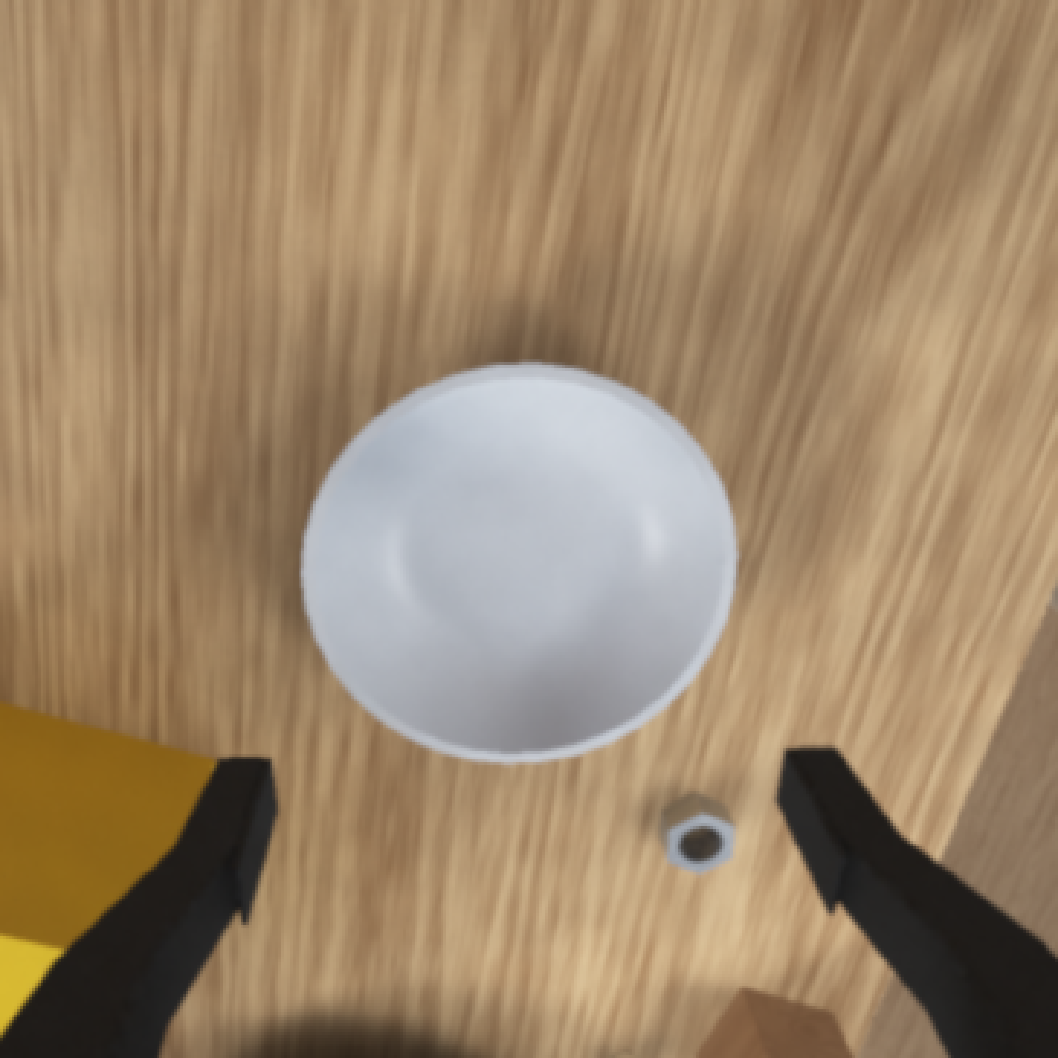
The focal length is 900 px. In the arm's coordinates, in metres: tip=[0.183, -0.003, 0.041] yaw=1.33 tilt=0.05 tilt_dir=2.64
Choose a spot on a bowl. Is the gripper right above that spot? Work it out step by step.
Bowl: at (520, 563)
Spot straight below the gripper: (504, 604)
Offset right in the picture ≈ 0.004 m
Offset up in the picture ≈ 0.011 m
Picture right, in the arm's axes = (cos(yaw), sin(yaw)) = (cos(1.33), sin(1.33)) = (0.238, 0.971)
Picture up, in the arm's axes = (-sin(yaw), cos(yaw)) = (-0.971, 0.238)
Move = offset right × picture right + offset up × picture up = 0.004 × (0.238, 0.971) + 0.011 × (-0.971, 0.238) = (-0.010, 0.007) m
Target = tip + move = (0.183, -0.003) + (-0.010, 0.007) = (0.173, 0.004) m
Length of the move = √((-0.010)² + 0.007²) = 0.012 m
Lined up (within 0.02 m)? 0.012 < 0.02, so yes
